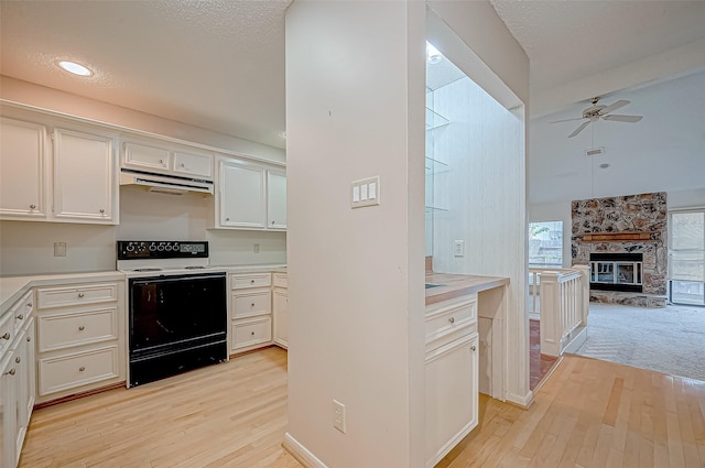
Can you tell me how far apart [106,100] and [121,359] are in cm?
226

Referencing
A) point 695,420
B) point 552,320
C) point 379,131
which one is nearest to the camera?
point 379,131

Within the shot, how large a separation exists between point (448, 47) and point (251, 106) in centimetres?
204

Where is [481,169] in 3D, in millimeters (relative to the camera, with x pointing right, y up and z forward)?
(990, 497, 2418)

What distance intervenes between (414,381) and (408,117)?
1.01m

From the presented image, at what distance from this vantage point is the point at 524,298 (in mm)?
2221

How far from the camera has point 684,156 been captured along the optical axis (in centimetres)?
580

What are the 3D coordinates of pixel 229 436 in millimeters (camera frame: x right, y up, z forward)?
(-735, -1212, 1892)

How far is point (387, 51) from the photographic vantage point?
1256mm

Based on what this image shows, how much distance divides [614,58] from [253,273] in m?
3.59

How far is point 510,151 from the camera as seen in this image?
2.25 meters

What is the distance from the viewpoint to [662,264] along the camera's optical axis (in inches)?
272

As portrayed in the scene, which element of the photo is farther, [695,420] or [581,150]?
[581,150]

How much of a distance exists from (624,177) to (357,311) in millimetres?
8135

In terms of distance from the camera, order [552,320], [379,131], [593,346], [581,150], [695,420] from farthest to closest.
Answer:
[581,150], [593,346], [552,320], [695,420], [379,131]

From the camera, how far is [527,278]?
221cm

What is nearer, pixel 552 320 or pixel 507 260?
pixel 507 260

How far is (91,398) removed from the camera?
237cm

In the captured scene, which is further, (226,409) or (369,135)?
(226,409)

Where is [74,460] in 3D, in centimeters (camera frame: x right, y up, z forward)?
(-148, -121, 168)

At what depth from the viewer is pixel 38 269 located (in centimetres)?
256

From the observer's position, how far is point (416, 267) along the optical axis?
4.01ft

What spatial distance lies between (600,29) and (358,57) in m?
1.75
